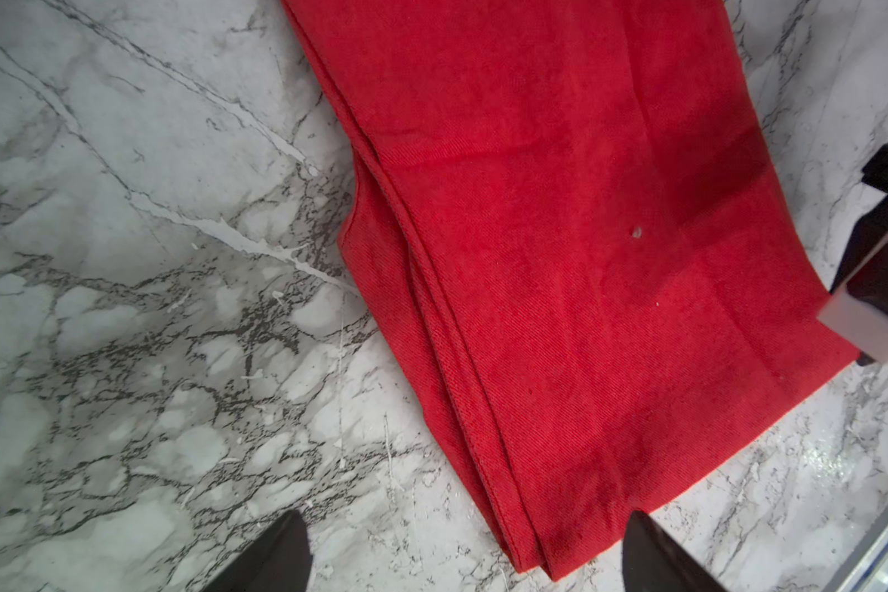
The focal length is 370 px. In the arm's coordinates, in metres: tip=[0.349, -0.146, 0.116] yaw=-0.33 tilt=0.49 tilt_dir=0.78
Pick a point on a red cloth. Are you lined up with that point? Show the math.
Red cloth: at (588, 284)
Spot straight below the gripper: (411, 410)
Gap right in the image ≈ 0.098 m
Gap up in the image ≈ 0.063 m
Image right, in the arm's axes = (cos(yaw), sin(yaw)) = (cos(-0.33), sin(-0.33)) = (0.946, -0.324)
Image up, in the arm's axes = (-sin(yaw), cos(yaw)) = (0.324, 0.946)
Move = gap right × image right + gap up × image up = 0.098 × (0.946, -0.324) + 0.063 × (0.324, 0.946) = (0.113, 0.028) m
Goal = tip + move = (0.349, -0.146) + (0.113, 0.028) = (0.462, -0.118) m
Distance to move = √(0.113² + 0.028²) = 0.116 m
Lined up (within 0.02 m)? 0.116 ≥ 0.02, so no
